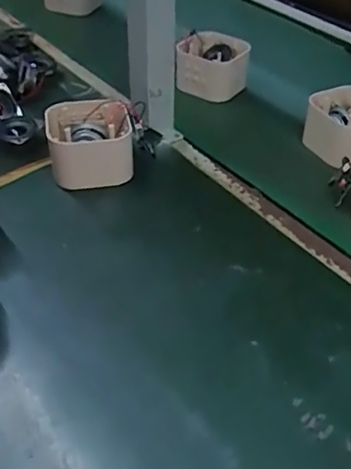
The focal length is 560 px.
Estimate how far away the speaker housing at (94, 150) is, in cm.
61.6
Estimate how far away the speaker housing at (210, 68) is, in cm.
79.9
